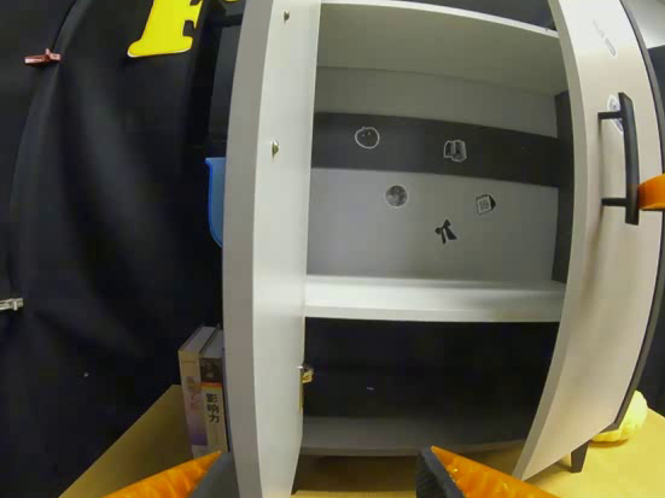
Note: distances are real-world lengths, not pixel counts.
The direct distance between point (x=567, y=157) and point (x=497, y=280) works out to 31.7 cm.
Measured in 3D, the distance from point (x=121, y=99) to point (x=176, y=397) is 82.4 cm.
Point (x=330, y=368) has a depth from the camera of 65.4 cm.
Relative to the camera, point (x=567, y=157) sits at a depth of 64.1 cm.
Along the optical axis, point (x=497, y=280) is offset behind point (x=530, y=318) by 28.5 cm.
